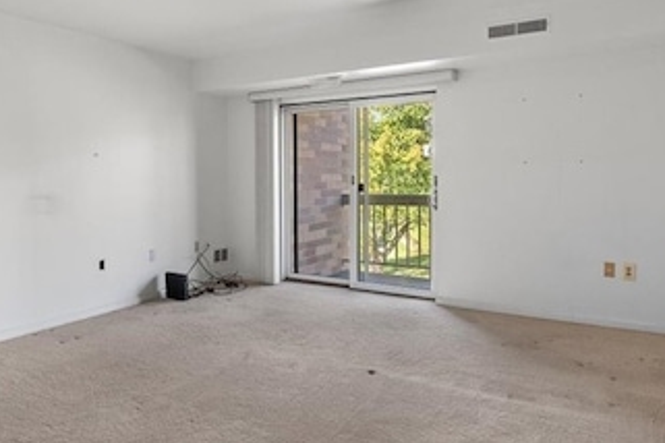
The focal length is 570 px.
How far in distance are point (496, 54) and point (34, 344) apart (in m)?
3.89

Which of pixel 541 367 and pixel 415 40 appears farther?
pixel 415 40

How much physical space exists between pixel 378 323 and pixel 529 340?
3.44ft

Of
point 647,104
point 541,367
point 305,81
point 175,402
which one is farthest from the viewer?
point 305,81

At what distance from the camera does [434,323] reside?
4529mm

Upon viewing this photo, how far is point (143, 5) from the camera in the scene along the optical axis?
3.76 meters

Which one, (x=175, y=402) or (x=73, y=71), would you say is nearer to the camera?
(x=175, y=402)

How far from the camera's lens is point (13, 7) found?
366 centimetres

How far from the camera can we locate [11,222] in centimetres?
391

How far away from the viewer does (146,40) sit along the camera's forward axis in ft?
15.5

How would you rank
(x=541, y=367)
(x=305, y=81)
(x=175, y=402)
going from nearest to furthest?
(x=175, y=402), (x=541, y=367), (x=305, y=81)

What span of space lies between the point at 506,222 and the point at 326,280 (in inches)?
75.7

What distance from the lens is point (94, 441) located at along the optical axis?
2468 mm

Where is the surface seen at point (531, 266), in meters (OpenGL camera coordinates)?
(1.54, -0.33, -4.78)

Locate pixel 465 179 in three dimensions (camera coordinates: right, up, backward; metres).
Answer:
(1.09, 0.38, -4.99)

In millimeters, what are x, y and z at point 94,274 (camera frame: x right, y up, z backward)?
(-1992, -433, -4605)

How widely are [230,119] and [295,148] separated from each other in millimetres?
776

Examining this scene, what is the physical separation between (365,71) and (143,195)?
2.26 metres

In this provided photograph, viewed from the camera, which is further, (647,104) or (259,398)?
(647,104)

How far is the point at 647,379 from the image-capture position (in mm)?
3430

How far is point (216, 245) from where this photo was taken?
602 centimetres

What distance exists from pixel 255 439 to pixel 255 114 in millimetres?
4008

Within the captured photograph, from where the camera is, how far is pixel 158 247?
527 cm
